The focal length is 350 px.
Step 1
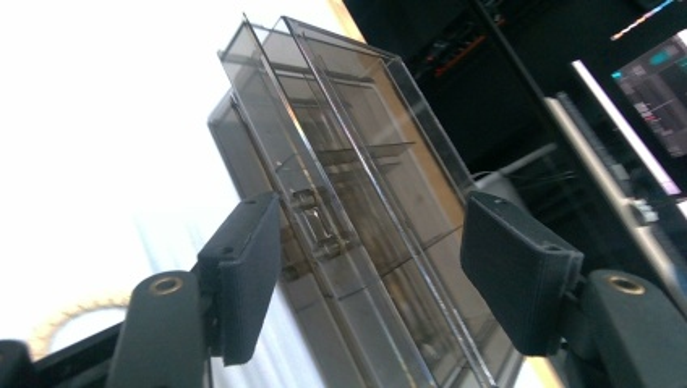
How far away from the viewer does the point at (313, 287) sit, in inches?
About 8.5 inches.
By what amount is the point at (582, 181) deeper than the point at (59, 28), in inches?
About 31.9 inches.
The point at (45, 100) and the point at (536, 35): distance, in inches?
About 73.8 inches.
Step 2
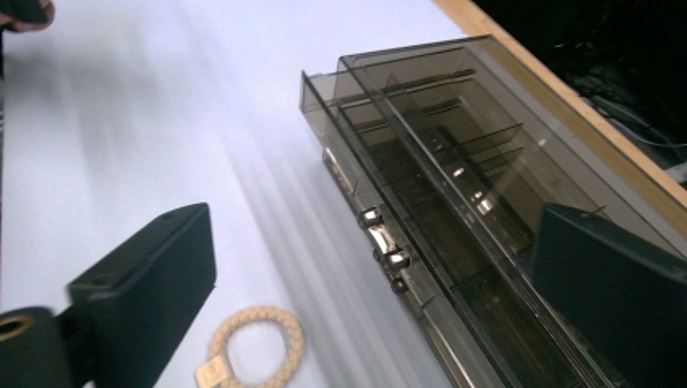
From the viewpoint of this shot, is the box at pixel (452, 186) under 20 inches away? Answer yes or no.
Yes.
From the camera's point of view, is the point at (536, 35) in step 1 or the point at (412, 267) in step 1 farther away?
The point at (536, 35) in step 1.
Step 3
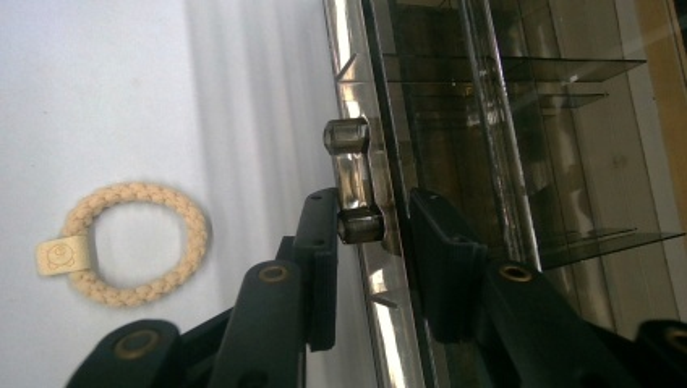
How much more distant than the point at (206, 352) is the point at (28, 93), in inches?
About 3.4 inches.
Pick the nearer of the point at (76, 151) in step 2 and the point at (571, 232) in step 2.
The point at (571, 232) in step 2.
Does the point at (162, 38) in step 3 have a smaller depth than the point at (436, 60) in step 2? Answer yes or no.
Yes.
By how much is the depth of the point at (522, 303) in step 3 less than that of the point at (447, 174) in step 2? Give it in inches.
4.8 inches.
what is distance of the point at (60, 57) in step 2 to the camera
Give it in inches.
About 13.1 inches.
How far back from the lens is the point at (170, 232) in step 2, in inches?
About 2.9 inches.
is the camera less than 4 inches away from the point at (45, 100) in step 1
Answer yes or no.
No.
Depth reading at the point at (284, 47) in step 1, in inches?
About 7.8 inches.
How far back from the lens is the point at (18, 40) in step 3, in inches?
About 5.9 inches.
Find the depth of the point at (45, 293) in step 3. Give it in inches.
About 5.5 inches.
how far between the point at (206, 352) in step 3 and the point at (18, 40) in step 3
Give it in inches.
About 6.8 inches.
